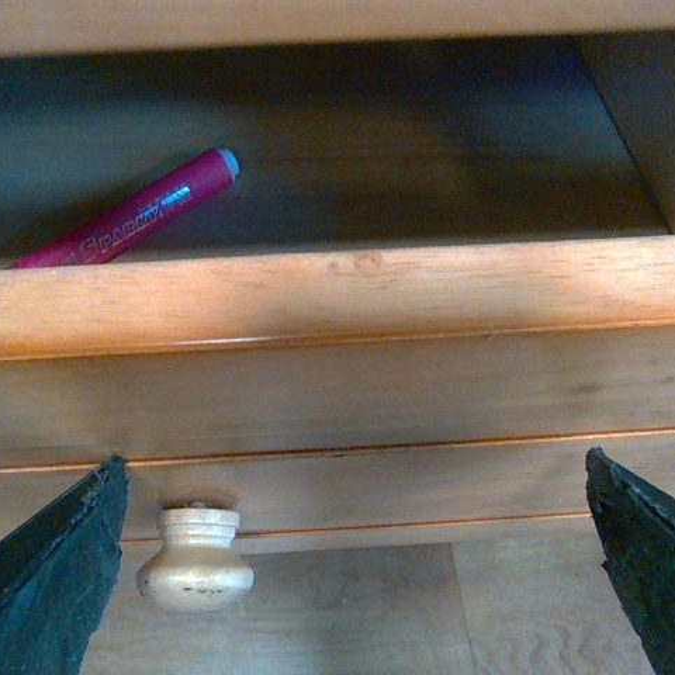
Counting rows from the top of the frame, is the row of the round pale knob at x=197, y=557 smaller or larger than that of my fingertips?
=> larger
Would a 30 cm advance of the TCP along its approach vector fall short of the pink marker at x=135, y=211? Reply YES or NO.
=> NO
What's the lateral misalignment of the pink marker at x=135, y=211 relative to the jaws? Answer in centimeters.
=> 7.0 cm left
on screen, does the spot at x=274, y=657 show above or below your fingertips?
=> below
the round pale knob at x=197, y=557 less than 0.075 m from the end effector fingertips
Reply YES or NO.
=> YES
